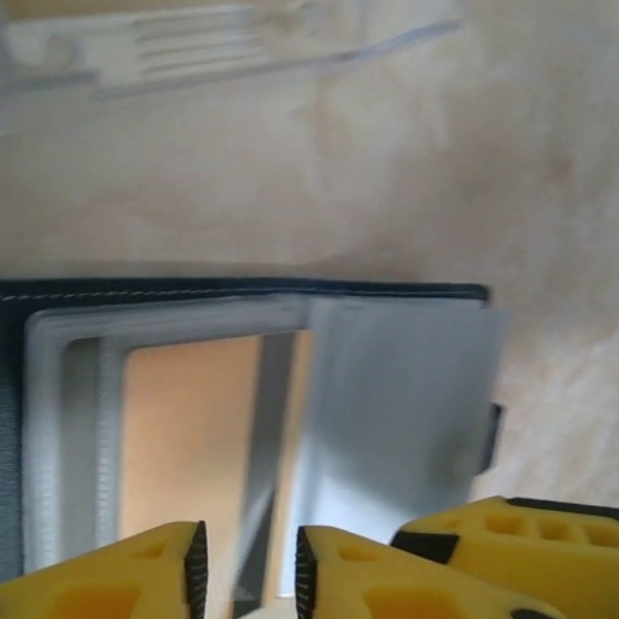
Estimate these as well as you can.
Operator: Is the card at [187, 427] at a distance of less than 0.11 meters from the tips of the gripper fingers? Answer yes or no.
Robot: yes
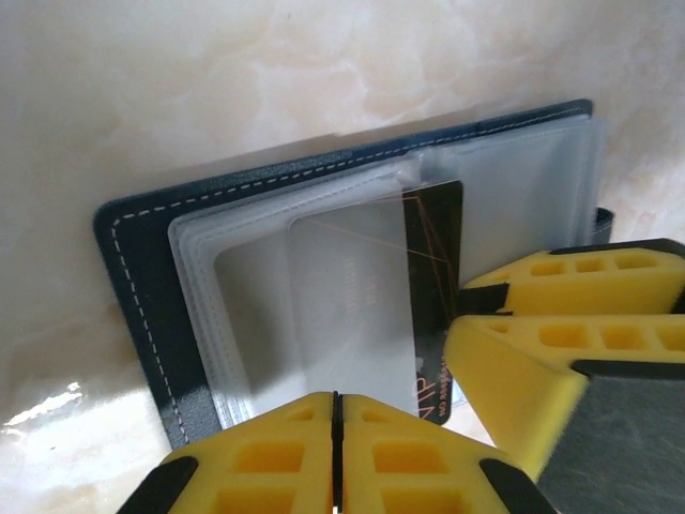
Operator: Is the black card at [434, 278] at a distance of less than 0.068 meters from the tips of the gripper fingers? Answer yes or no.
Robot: yes
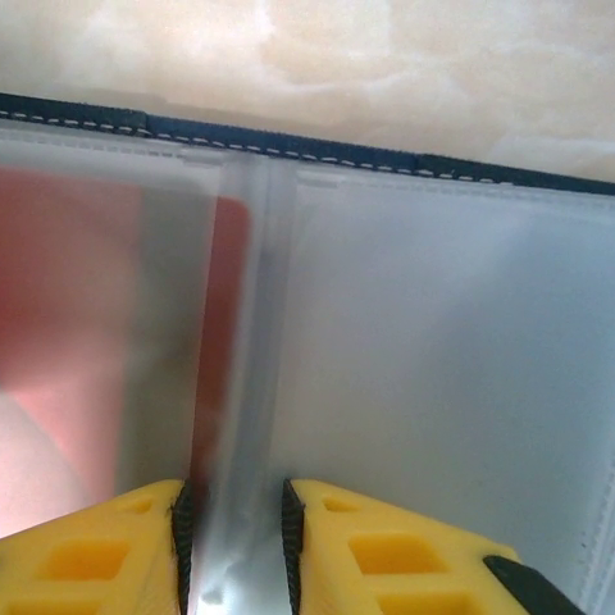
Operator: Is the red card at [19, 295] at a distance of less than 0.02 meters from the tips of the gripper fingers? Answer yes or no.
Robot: no
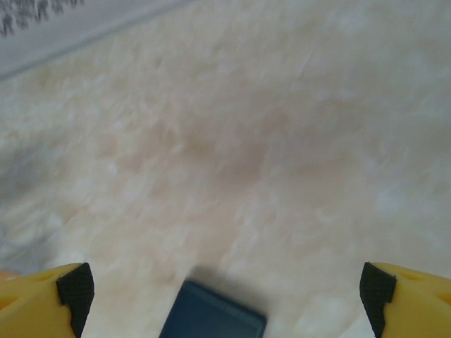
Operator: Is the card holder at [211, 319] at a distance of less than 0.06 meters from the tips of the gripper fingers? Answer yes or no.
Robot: no
